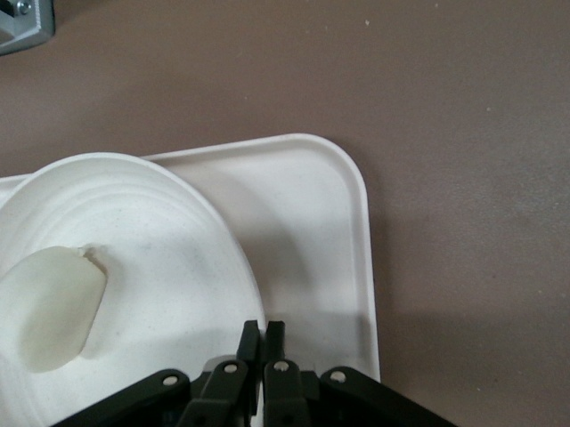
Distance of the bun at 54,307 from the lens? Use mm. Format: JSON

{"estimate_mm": 160}

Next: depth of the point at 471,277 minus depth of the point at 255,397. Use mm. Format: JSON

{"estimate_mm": 23}

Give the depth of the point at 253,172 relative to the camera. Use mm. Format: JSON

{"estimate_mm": 177}

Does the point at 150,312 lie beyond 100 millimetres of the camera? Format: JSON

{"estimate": true}

